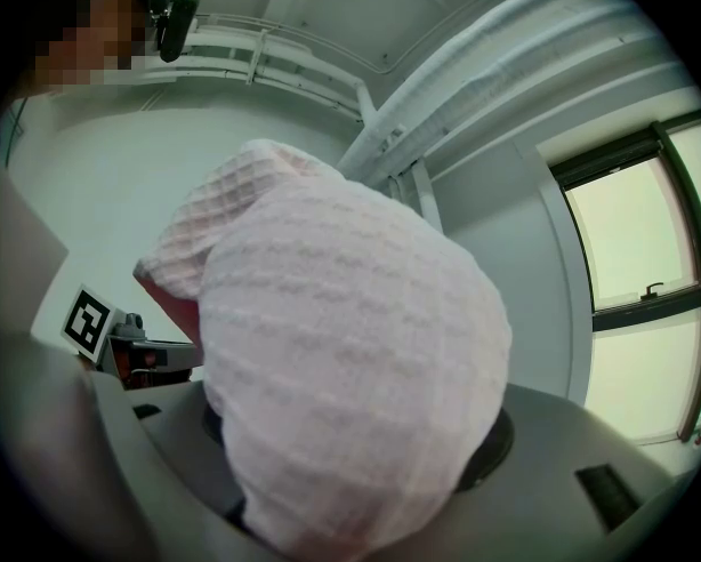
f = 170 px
Prompt: Which is further off, the spot at pixel (368, 128) or the spot at pixel (292, 131)?
Response: the spot at pixel (292, 131)

Prompt: Going by depth from the camera, is the spot at pixel (352, 118) the nearer one relative to the spot at pixel (376, 155)? Yes or no?
Response: no

Prompt: what is distance of the spot at pixel (502, 183) to the camera
Response: approximately 65.9 cm

Prompt: The spot at pixel (380, 174) is how far from the camera?
Response: approximately 100.7 cm

